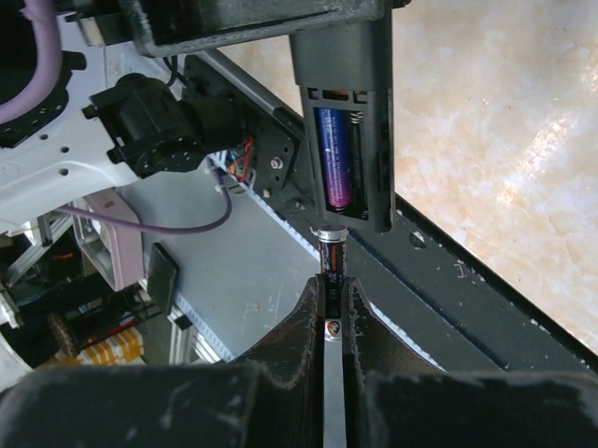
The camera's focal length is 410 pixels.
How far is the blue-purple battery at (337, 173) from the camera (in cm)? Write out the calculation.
Actual size: about 4.1 cm
Endpoints: (330, 109), (341, 208)
Apparent size = sqrt((341 - 330)^2 + (208 - 109)^2) = 100 px
Distance from the camera = focal length * actual size / apparent size = 410 * 4.1 / 100 = 16.8 cm
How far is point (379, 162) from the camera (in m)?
0.153
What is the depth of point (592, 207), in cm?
28.0
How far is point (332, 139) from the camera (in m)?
0.155
